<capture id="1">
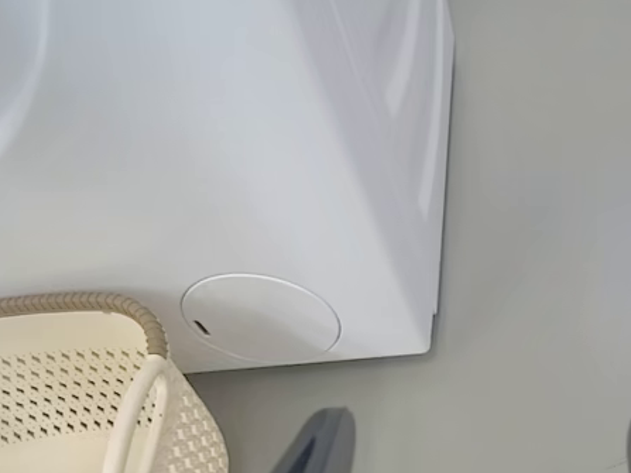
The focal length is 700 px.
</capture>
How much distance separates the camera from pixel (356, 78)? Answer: 38 centimeters
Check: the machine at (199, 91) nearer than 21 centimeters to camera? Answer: no
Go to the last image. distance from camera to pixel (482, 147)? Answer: 64 centimeters
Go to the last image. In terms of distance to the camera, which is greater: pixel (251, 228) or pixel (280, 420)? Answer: pixel (280, 420)
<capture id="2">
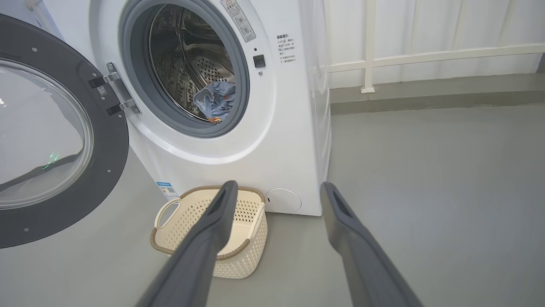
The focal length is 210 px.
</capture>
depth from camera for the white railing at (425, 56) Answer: 99 centimeters
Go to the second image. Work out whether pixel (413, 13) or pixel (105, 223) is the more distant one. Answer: pixel (413, 13)
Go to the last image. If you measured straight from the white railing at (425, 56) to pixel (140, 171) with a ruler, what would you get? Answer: 155 centimeters
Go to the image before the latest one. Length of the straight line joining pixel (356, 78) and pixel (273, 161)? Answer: 6 centimeters
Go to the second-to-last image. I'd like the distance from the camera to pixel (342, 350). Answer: 50 centimeters
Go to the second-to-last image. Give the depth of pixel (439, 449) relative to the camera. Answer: 44 centimeters
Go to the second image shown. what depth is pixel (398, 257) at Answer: 46 centimeters
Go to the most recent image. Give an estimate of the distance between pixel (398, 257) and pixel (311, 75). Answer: 44 centimeters
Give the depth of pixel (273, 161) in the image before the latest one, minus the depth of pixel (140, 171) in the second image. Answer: -70 centimeters
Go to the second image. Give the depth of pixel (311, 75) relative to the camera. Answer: 41 centimeters
